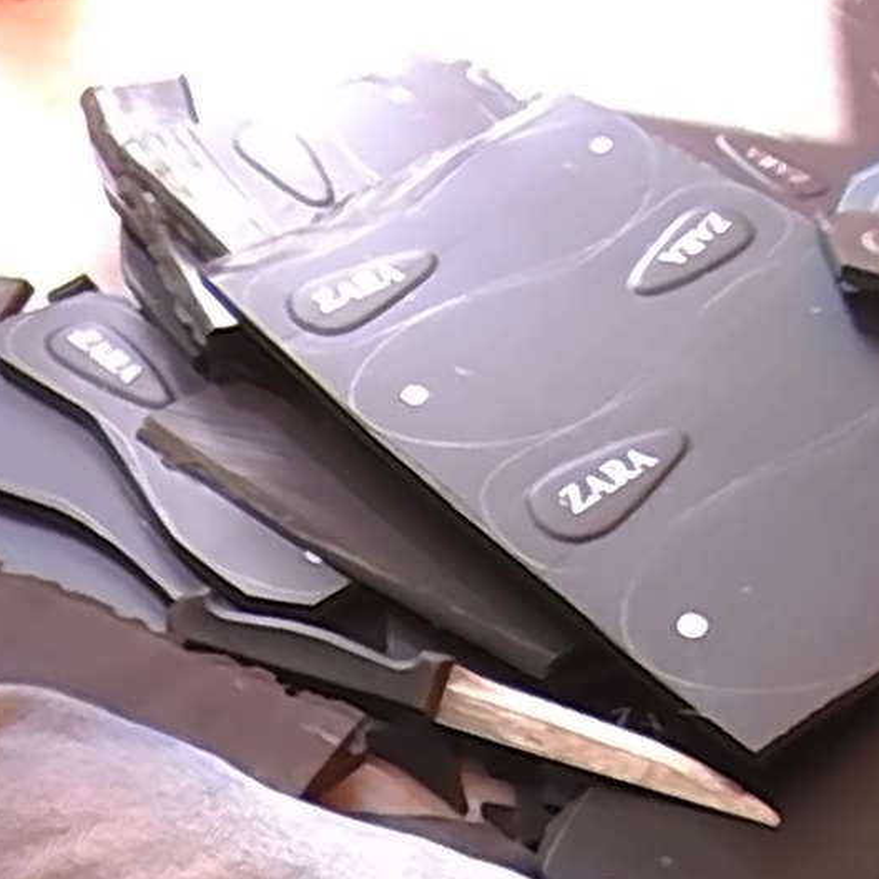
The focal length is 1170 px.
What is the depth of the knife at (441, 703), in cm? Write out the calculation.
Opposite edges: (172, 603), (761, 799)
True size across the line of sight ≈ 25.1 cm
Apparent size = sqrt((761 - 172)^2 + (799 - 603)^2) = 621 px
Distance from the camera = focal length * true size / apparent size = 1170 * 25.1 / 621 = 47.3 cm
